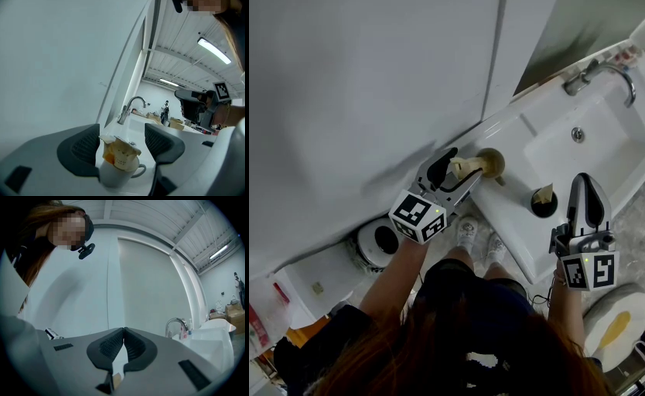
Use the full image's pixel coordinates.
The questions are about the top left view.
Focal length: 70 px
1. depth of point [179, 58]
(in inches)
68.7 inches, roughly.
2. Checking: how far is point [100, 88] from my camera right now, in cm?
About 18.8 centimeters.
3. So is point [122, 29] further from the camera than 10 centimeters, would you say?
Yes.
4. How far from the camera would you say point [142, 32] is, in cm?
124.8 centimeters, roughly.
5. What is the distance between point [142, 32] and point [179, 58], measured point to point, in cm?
Somewhere around 158.6 centimeters.
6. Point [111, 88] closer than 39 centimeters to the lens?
Yes.
